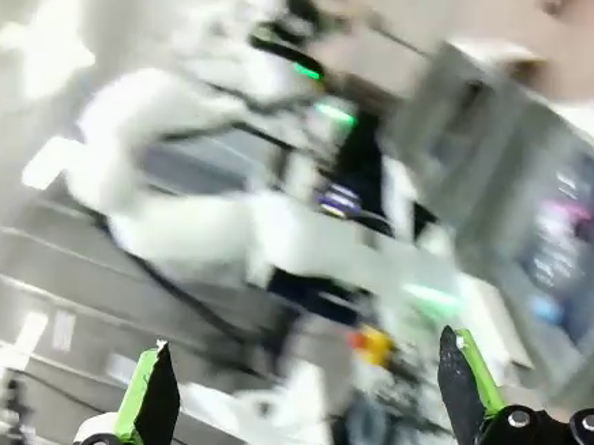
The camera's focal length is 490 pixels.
So how much further back is the spot at pixel 134,187 than the spot at pixel 542,245, then? (Unit: m) 0.29m
So how much further back is the spot at pixel 56,251 than the spot at pixel 431,125, then? (Unit: m) 2.61m
So how much further back is the spot at pixel 141,312 than the spot at pixel 44,323, then? (Unit: m) 0.53m
Is the spot at pixel 243,354 less than 7.4m from the camera? Answer yes or no. yes
The spot at pixel 134,187 and the spot at pixel 56,251: distance? (Unit: m) 3.08m
How far apart are the spot at pixel 542,245 and the spot at pixel 431,125 in real space, point to point? (Unit: m) 0.39m
